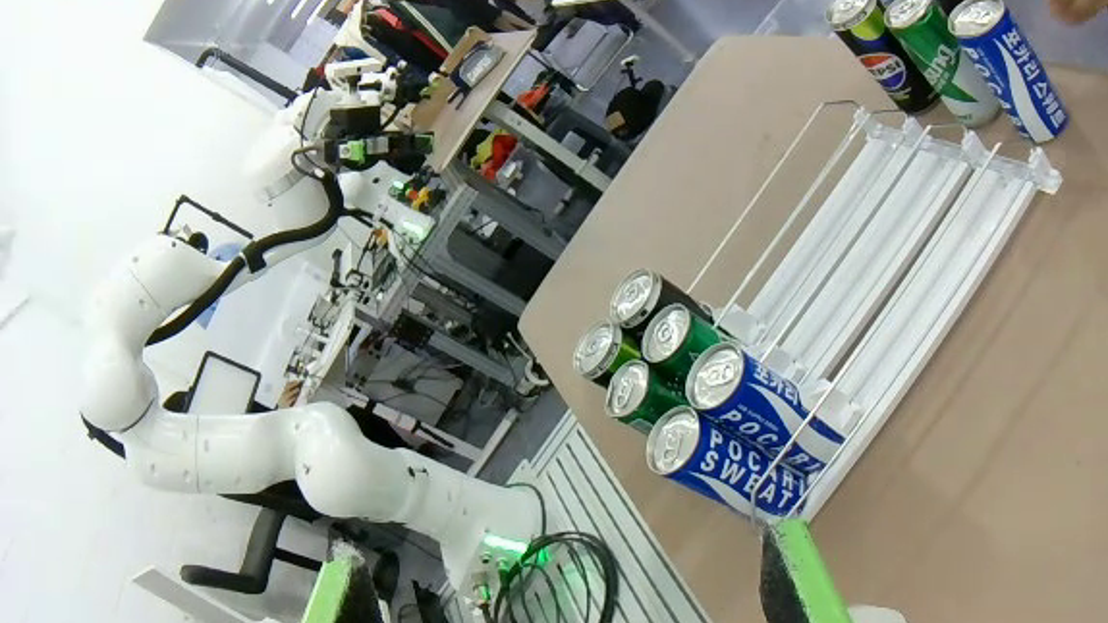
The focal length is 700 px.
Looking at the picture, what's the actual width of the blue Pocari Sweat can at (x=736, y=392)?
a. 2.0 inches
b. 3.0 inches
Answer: a. 2.0 inches
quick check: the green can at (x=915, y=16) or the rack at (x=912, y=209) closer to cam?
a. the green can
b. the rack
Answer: a. the green can
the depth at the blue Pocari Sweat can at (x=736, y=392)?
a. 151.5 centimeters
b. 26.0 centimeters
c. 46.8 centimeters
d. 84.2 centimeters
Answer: c. 46.8 centimeters
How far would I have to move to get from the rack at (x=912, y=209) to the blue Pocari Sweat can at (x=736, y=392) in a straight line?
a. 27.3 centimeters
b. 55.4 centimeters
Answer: a. 27.3 centimeters
